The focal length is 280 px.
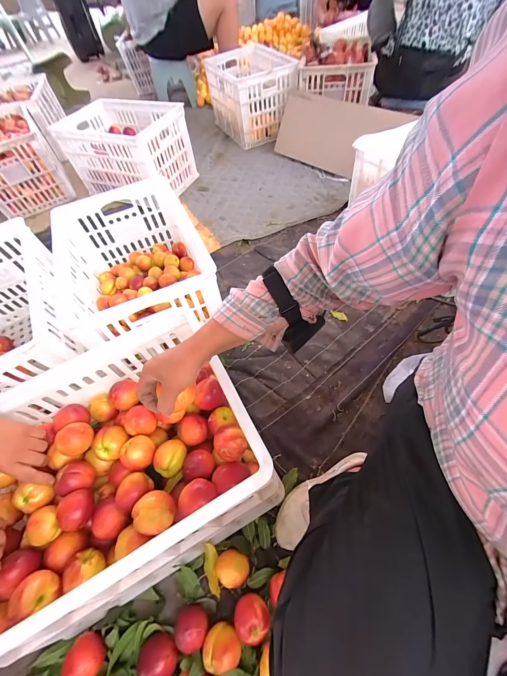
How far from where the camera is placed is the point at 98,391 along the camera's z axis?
563mm

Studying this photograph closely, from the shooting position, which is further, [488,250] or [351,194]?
[351,194]

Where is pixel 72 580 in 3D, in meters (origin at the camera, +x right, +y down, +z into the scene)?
(-0.257, 0.345, 0.396)

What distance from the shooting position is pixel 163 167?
1177 mm

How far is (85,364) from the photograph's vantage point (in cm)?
52.0

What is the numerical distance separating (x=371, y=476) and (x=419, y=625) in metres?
0.121

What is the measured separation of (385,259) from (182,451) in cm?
43.6

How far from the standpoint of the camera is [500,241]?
151 mm

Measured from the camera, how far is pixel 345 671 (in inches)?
7.92

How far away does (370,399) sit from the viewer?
2.313ft

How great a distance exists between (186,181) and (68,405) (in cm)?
118.9

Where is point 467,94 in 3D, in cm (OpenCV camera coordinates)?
(11.6, -13.2, 15.0)

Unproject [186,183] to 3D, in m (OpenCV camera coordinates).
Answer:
(-0.322, -0.743, 1.339)

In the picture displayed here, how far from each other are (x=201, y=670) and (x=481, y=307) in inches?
25.75

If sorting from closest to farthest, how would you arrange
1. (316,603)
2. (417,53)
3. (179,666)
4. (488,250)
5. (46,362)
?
(488,250), (316,603), (179,666), (46,362), (417,53)

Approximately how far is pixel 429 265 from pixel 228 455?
38.6 centimetres

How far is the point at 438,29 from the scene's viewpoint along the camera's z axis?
1073 millimetres

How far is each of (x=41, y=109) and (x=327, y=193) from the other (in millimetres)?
1558

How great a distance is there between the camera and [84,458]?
50.9 cm

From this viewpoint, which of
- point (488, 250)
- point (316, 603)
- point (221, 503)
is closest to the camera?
point (488, 250)

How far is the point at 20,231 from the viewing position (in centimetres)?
78.9

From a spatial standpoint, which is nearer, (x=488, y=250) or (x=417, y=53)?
(x=488, y=250)

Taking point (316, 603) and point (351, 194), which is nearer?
point (316, 603)
